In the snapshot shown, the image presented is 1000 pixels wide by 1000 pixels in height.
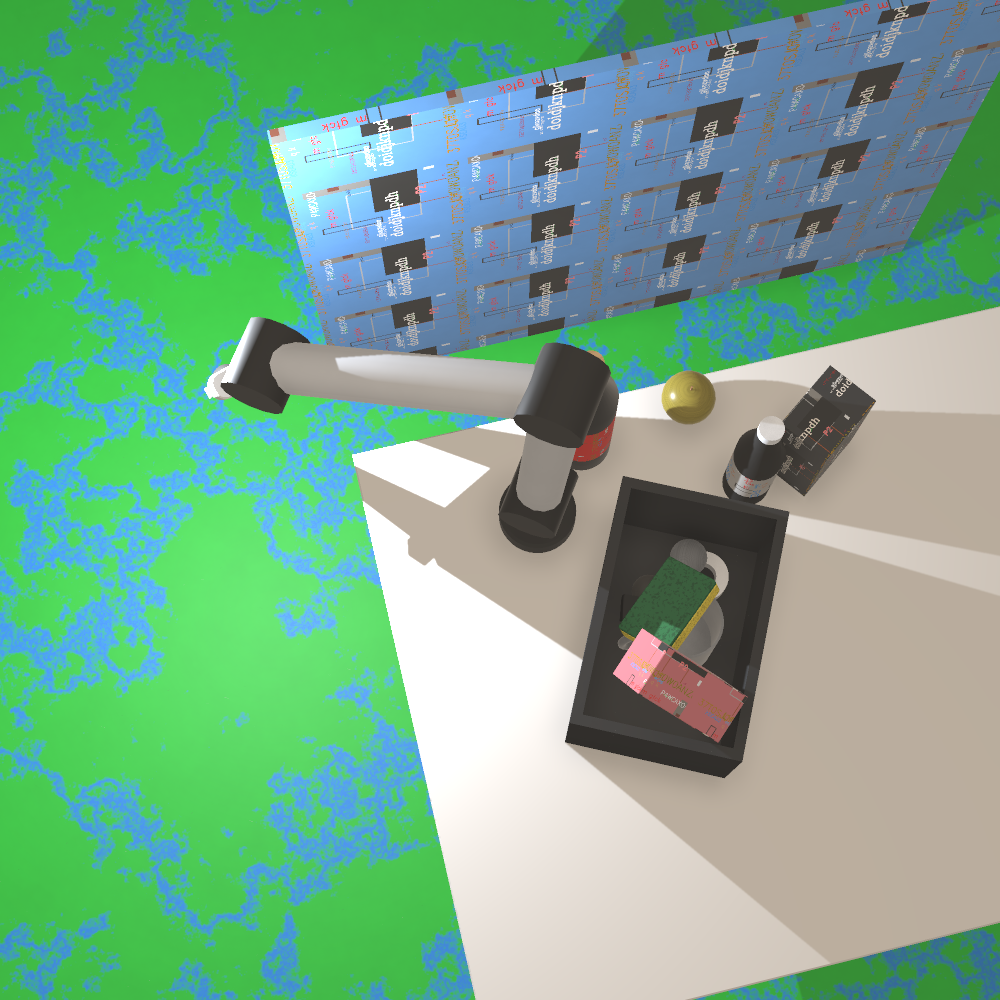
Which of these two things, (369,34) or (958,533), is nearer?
(958,533)

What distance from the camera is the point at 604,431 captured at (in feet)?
6.95

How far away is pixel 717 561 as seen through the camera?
2199mm

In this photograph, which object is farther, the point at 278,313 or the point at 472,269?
the point at 278,313

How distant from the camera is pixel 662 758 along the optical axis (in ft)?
6.91

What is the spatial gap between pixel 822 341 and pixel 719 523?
3.186 ft

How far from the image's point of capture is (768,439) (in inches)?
79.61

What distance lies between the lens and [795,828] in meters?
2.13

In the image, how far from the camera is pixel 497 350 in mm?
3007

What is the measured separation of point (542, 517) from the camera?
2.10 m

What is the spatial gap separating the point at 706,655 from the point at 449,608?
332mm

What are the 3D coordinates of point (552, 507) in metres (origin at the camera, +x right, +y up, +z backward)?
(0.063, -0.009, -2.097)

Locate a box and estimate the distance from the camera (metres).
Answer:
(821, 428), 2.093 metres

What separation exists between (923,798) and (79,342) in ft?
5.39

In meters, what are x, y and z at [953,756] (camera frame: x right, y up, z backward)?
(0.557, -0.315, -2.156)

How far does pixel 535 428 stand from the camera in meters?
1.75

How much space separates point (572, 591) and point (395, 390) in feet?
1.65

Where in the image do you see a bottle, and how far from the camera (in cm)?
[755,462], 208.9 cm

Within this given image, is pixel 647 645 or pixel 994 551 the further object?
pixel 994 551
